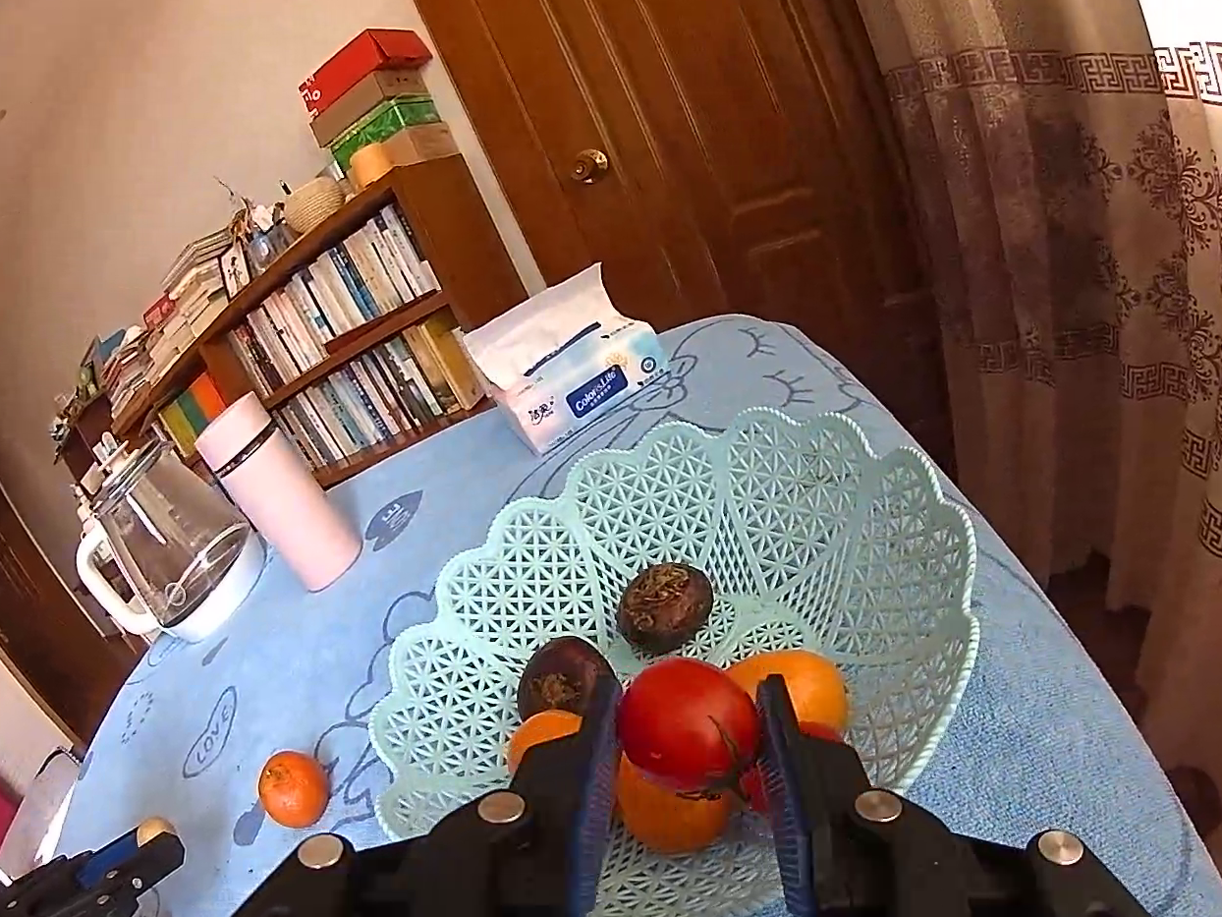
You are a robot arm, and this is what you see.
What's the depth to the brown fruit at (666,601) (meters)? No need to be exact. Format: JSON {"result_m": 0.24}
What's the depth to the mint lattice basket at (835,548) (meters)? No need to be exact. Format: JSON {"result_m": 0.23}
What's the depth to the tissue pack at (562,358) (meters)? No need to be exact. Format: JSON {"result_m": 0.44}
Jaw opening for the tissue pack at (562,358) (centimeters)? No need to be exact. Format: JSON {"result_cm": 12}
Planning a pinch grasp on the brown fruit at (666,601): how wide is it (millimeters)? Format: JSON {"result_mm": 40}
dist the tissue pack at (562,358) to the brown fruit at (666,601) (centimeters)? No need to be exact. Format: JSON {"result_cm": 28}
